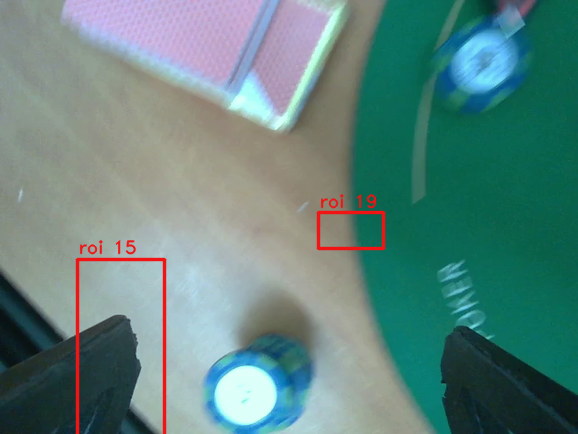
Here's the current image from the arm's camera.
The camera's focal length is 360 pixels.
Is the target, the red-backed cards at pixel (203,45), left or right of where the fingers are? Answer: left
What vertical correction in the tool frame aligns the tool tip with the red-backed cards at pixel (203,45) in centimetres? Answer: up: 7.2 centimeters
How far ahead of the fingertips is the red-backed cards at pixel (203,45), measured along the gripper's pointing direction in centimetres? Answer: 10.7 centimeters
